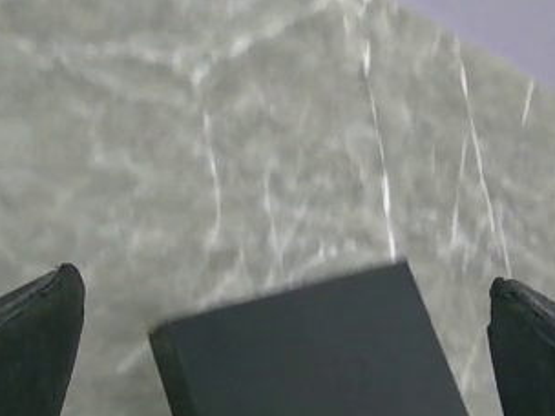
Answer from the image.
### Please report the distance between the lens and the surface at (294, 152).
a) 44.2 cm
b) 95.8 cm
a) 44.2 cm

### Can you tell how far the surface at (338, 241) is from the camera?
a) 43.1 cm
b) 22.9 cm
a) 43.1 cm

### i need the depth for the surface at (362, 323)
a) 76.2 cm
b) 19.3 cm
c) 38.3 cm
c) 38.3 cm

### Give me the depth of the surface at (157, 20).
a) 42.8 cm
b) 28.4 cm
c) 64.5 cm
a) 42.8 cm

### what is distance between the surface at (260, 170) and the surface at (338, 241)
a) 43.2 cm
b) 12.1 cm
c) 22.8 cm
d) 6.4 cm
d) 6.4 cm

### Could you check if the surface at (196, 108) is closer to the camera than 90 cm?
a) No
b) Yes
b) Yes

